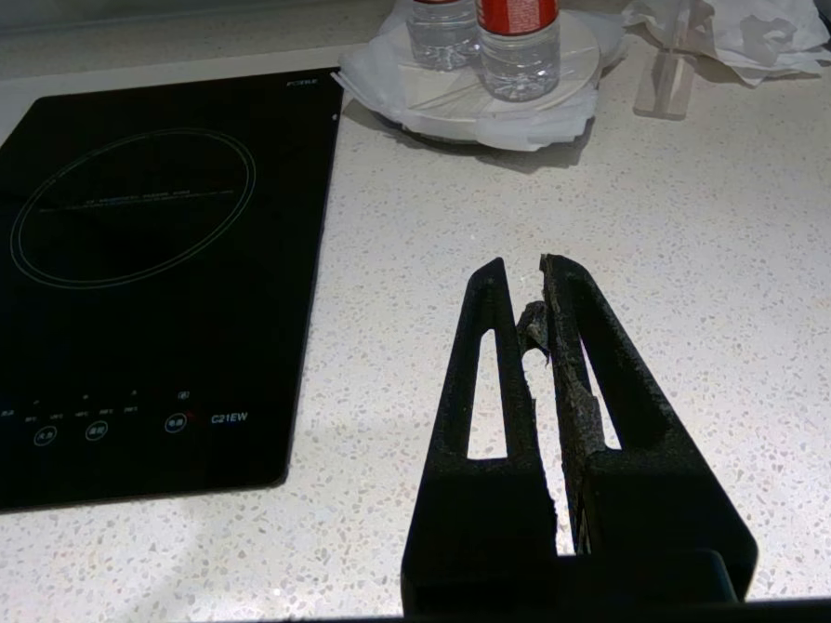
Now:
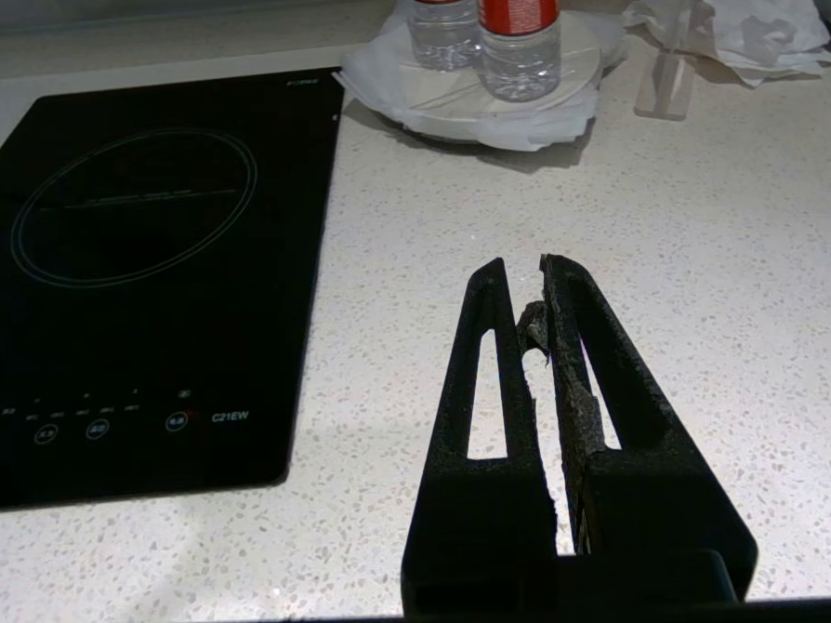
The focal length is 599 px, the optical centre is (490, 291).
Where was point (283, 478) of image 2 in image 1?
[282, 479]
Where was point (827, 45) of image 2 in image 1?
[827, 44]
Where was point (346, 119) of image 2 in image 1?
[345, 119]
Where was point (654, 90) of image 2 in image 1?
[654, 90]
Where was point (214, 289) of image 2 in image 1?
[213, 290]
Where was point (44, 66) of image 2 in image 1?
[42, 67]
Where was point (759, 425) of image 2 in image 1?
[759, 425]
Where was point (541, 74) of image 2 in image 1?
[540, 74]
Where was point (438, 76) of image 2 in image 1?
[437, 76]
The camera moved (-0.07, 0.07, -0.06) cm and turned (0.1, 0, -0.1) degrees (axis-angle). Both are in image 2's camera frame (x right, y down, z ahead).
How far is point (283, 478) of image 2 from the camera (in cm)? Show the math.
In image 1: (282, 479)
Lens distortion: small
Corrected for the turn = (282, 479) rotated by (-0.1, 0, 0.1) degrees = (282, 480)
Parallax in y = 480 - 478 = 2 px, too small to triangulate
Depth by eye: about 31.6 cm
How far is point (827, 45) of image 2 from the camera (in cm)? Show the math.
In image 1: (827, 44)
Lens distortion: small
Corrected for the turn = (827, 44) rotated by (-0.1, 0, 0.1) degrees = (827, 46)
Parallax in y = 46 - 45 = 1 px, too small to triangulate
Depth by eye: about 55.6 cm
